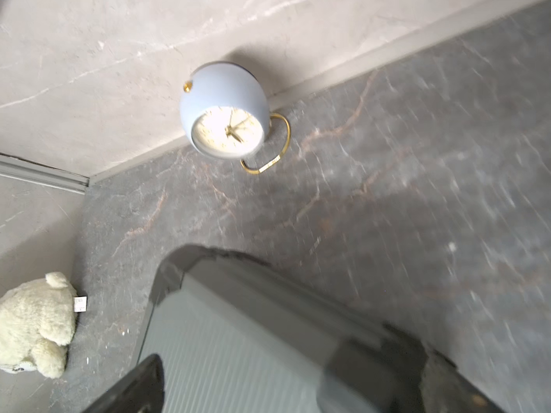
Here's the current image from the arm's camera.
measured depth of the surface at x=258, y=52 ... 11.0 in
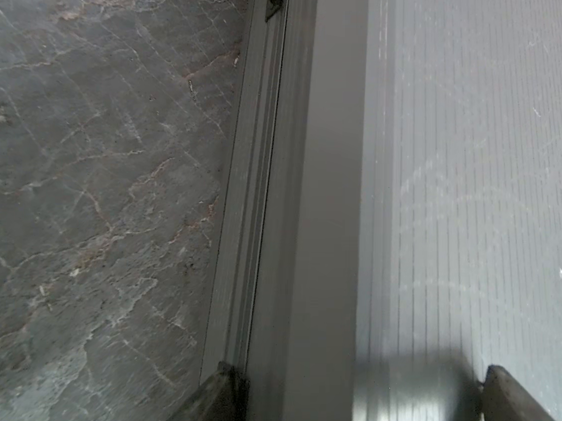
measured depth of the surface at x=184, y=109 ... 6.6 in
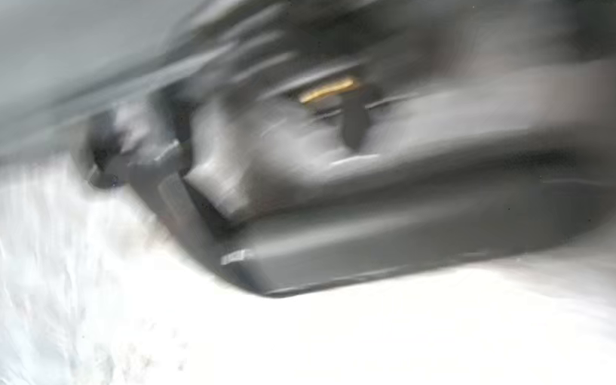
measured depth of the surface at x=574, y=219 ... 5.1 in
